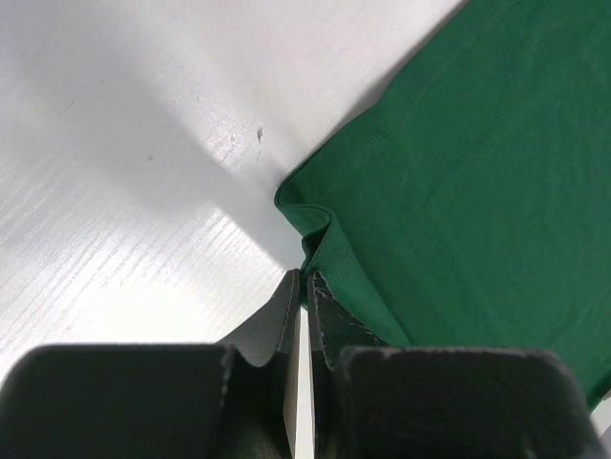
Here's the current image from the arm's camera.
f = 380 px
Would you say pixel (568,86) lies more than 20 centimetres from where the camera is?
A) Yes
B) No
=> A)
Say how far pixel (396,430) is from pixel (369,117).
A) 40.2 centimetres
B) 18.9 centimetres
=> B)
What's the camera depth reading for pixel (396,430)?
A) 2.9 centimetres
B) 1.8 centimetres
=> A)
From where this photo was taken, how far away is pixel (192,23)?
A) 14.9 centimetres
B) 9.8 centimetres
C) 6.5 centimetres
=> A)
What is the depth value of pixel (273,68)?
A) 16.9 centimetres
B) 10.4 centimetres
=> A)
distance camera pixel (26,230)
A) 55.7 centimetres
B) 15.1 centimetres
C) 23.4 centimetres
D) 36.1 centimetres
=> B)
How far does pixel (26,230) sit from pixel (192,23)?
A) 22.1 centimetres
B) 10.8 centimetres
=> B)
